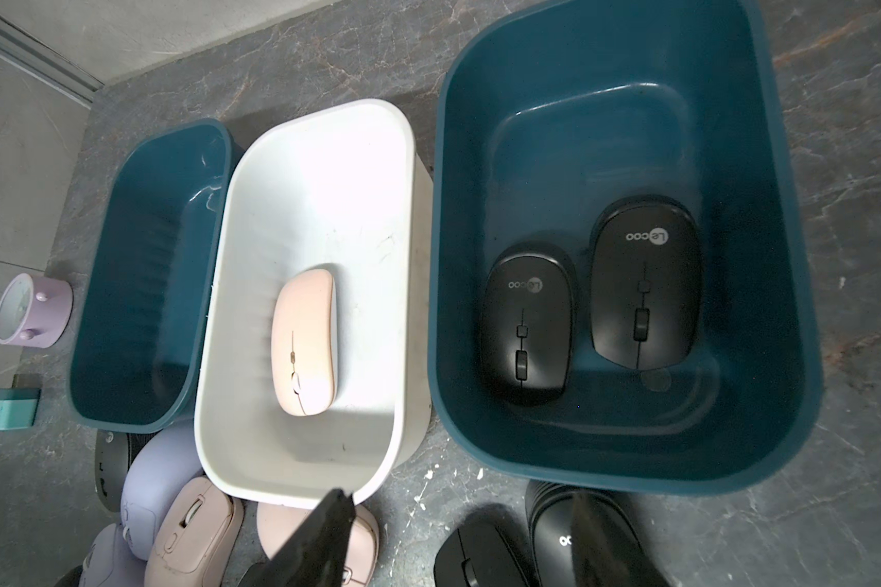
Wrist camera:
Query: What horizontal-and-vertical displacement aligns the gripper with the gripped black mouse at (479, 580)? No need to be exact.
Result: 1 cm to the right and 13 cm down.
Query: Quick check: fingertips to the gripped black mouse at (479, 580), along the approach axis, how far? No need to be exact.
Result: Approx. 5 cm.
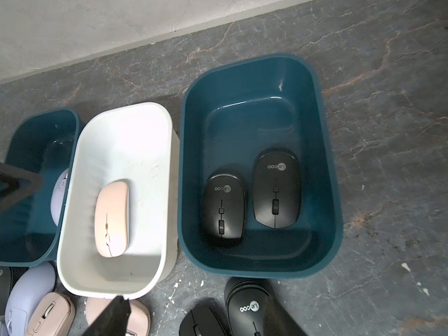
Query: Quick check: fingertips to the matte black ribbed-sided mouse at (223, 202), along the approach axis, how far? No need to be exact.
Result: Approx. 17 cm.
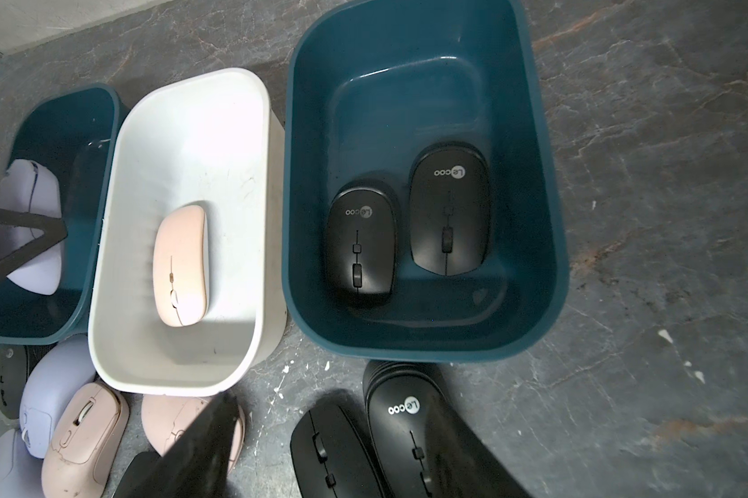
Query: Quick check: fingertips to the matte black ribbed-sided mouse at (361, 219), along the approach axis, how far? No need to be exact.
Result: Approx. 15 cm.
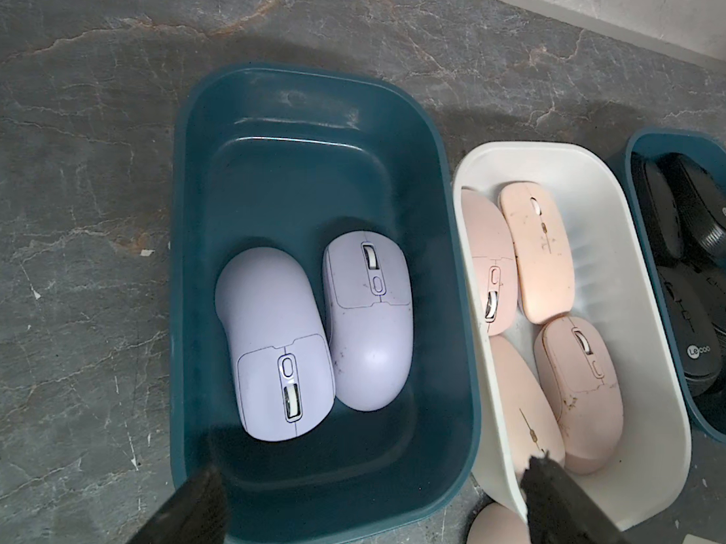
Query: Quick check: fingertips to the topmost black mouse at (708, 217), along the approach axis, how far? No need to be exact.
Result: Approx. 29 cm.
